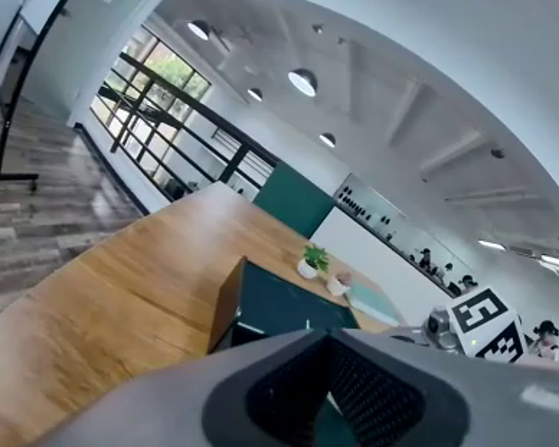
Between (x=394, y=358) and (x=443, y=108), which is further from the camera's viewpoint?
(x=443, y=108)

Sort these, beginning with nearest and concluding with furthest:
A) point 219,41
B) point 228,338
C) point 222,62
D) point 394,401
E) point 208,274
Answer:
point 394,401 → point 228,338 → point 208,274 → point 219,41 → point 222,62

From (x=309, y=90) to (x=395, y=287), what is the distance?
3.002 m

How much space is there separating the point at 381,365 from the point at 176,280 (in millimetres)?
329

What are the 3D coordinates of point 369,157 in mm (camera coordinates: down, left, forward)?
(-1868, -2478, 5582)

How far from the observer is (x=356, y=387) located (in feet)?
0.253

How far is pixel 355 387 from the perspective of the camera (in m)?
0.078

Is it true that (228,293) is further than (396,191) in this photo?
No

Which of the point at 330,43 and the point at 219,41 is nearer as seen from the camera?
the point at 330,43

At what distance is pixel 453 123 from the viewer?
8.798 ft

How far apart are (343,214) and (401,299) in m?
0.616

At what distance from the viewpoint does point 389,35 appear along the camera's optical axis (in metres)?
1.077

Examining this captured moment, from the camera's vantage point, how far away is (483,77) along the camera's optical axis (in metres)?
0.901

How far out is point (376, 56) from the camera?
273.6 centimetres

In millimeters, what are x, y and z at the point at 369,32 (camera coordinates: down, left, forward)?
(-1372, -571, 1150)

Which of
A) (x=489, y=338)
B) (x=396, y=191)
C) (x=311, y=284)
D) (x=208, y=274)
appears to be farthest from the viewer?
(x=396, y=191)

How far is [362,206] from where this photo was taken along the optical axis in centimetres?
647.6

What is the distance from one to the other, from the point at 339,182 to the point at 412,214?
2376 mm

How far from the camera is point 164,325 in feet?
0.820

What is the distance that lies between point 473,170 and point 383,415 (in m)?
4.907

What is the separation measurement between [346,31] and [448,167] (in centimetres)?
405.7

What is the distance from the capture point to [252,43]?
14.033 ft

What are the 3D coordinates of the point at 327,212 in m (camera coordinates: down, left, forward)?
(-0.061, -0.271, 1.204)
